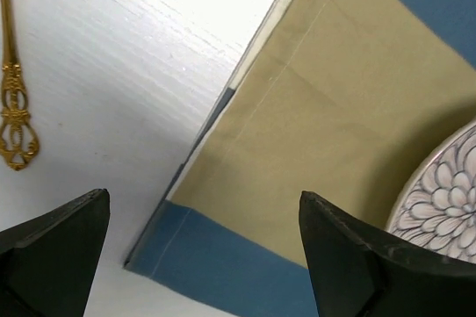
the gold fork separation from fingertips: 13.8 cm
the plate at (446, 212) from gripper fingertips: 24.2 cm
